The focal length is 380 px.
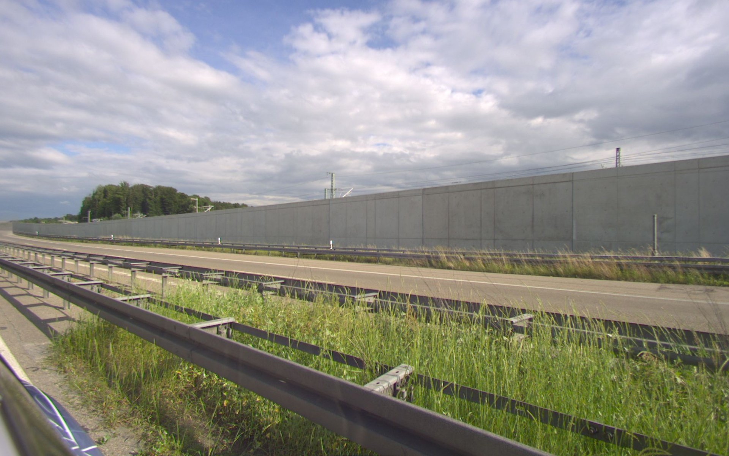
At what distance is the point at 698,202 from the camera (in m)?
18.1

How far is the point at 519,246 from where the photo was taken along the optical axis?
23560 mm

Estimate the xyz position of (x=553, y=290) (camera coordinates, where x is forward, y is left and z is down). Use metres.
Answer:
(11.11, -5.70, 1.82)

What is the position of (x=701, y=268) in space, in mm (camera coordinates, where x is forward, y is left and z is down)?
(13622, -12312, 1470)

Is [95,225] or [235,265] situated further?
[95,225]

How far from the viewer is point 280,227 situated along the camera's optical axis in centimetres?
3970

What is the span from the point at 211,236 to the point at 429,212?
3159 cm

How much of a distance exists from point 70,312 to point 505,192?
22.9 metres

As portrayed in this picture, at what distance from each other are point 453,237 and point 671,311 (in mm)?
18861

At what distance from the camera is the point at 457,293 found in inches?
402

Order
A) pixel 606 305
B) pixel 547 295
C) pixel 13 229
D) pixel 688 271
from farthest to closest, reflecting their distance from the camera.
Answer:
pixel 13 229, pixel 688 271, pixel 547 295, pixel 606 305

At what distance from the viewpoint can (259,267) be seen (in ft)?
63.1

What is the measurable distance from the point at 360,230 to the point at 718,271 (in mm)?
22833

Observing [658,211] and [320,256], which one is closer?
[658,211]

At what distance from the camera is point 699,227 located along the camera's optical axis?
1805cm

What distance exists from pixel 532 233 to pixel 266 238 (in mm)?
27572

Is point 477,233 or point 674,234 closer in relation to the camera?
point 674,234

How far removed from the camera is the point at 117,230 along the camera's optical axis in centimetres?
6581

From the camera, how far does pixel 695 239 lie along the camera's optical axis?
713 inches

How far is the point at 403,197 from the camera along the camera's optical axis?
29436 mm

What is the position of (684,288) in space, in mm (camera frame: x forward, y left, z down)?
(11954, -10258, 1901)

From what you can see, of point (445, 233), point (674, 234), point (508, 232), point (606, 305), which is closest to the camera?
point (606, 305)

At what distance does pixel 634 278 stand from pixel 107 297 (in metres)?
17.4
